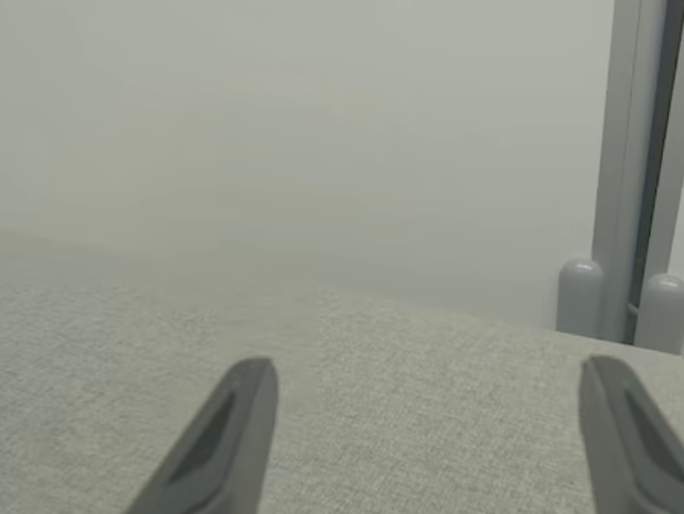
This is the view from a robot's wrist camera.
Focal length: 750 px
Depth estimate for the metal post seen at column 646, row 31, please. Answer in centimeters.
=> That's 54.5 cm.
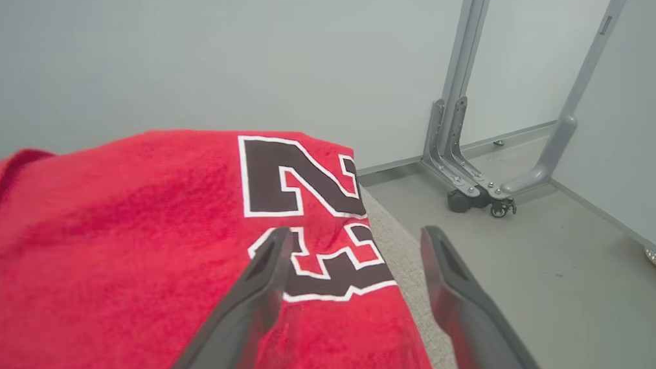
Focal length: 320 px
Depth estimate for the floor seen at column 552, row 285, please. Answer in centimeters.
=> That's 65.5 cm.
